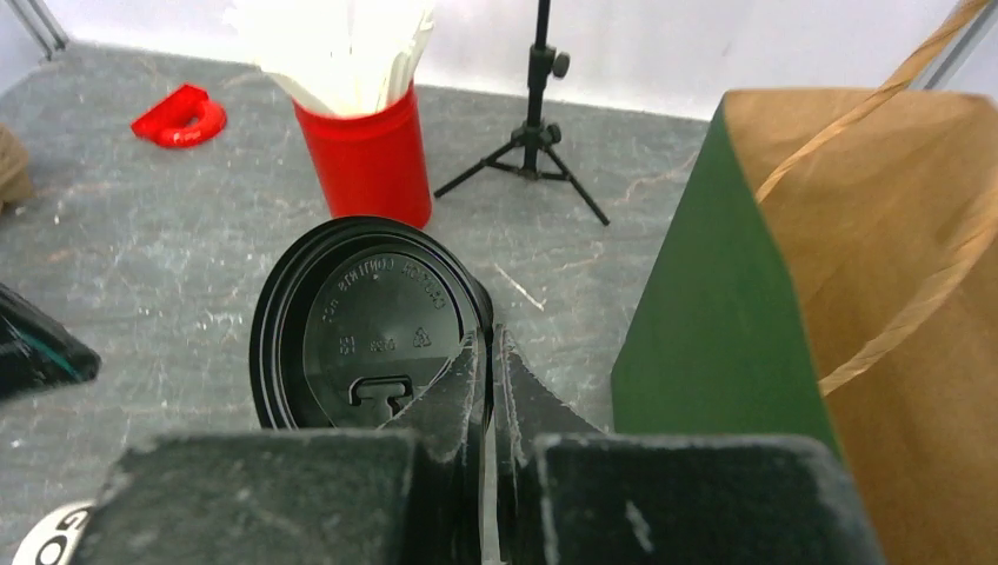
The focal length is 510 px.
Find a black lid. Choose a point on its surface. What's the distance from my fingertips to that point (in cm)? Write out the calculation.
Where the fingertips would meet: at (491, 341), depth ≈ 15.0 cm
Black lid: at (372, 303), depth ≈ 17.6 cm
Forward = object depth - fingertip depth = 17.6 - 15.0 = 2.6 cm
Right of the fingertips ≈ -4.1 cm
Down from the fingertips ≈ -1.0 cm
Distance = √(forward² + right² + down²) = √(2.6² + (-4.1)² + (-1.0)²) = 5.0 cm
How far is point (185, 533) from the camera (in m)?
0.03
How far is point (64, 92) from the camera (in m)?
0.68
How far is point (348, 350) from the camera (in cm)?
17.8
